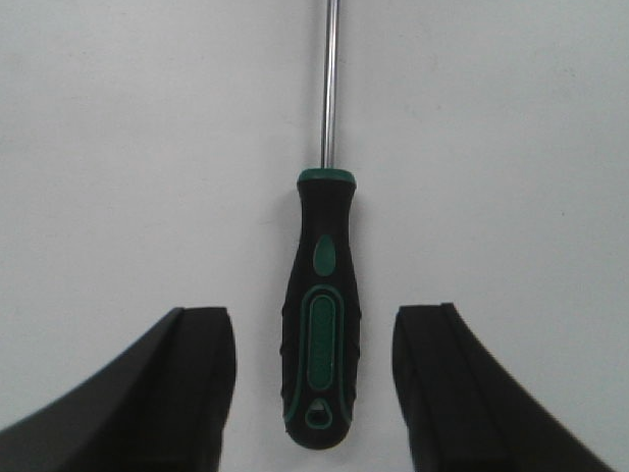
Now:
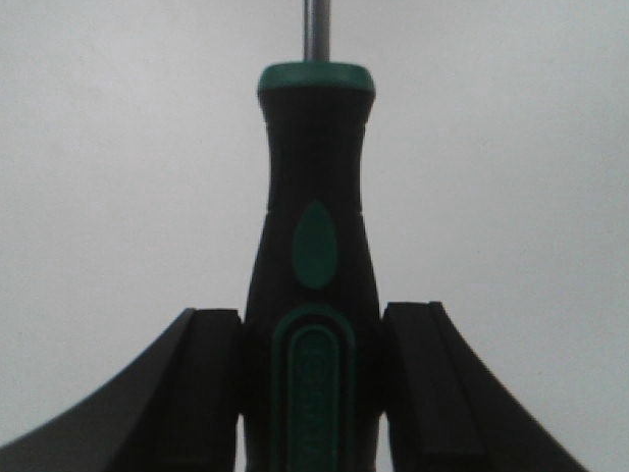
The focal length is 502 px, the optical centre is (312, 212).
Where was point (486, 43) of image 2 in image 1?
out of view
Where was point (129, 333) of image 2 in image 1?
[103, 303]
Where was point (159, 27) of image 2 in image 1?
out of view
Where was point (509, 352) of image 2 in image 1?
[593, 348]
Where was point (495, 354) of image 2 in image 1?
[575, 350]
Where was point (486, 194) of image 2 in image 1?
[570, 143]
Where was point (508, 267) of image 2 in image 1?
[595, 239]
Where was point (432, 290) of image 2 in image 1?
[495, 264]
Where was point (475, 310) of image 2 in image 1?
[550, 292]
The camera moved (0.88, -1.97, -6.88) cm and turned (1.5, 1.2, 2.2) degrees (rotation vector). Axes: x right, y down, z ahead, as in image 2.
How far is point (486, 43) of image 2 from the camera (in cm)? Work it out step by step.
Same point in image 1: out of view, so can't triangulate
Depth by eye: about 33.2 cm
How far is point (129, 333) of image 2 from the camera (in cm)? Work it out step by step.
Same point in image 1: (103, 303)
Lens distortion: small
Without the rotation = (103, 303) rotated by (-1.5, -1.2, -2.2) degrees = (93, 326)
Disparity in x = 93 - 129 = -36 px
Pixels from centre = 93 - 312 = -219 px
Depth = (focal length * move right - pixels from centre * move ahead) / disparity = (502 * 0.88 - (-219) * (-6.88)) / (-36) = (441.76 - 1506.72) / (-36) = -1064.96 / (-36) = 29.6 cm
